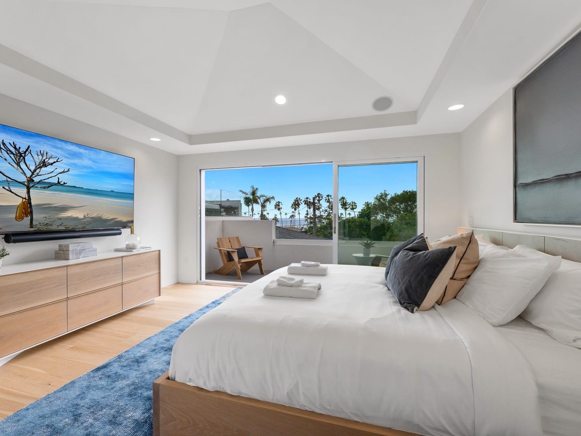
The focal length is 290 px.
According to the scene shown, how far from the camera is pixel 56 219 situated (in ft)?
9.27

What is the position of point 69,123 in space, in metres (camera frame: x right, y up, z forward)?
(-2.43, 1.04, 3.04)

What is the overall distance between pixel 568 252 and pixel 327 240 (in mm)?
4948

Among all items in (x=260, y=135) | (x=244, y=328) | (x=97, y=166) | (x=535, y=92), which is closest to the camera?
(x=244, y=328)

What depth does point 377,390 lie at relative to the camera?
115 centimetres

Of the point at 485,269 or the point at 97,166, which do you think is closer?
the point at 485,269

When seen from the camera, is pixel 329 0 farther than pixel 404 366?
Yes

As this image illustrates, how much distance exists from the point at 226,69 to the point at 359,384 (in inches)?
127

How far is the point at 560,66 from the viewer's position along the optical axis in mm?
1832

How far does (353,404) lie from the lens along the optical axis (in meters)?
1.18

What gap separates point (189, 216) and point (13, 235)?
2551 mm

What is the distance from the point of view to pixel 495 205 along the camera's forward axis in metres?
2.80

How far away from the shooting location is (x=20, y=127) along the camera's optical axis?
102 inches

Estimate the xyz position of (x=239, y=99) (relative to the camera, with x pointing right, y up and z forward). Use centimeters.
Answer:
(-63, 145, 349)

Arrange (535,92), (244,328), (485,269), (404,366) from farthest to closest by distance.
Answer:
(535,92) > (485,269) > (244,328) > (404,366)

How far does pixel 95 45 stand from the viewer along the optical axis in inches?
93.8

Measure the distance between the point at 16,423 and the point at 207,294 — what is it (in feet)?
8.75

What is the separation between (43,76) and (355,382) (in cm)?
311

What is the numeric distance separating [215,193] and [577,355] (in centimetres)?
800

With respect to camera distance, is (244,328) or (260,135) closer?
(244,328)

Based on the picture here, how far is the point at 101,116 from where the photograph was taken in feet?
9.83

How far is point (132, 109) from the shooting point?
3180 mm

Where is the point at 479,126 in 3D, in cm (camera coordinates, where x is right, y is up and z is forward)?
(199, 97, 316)
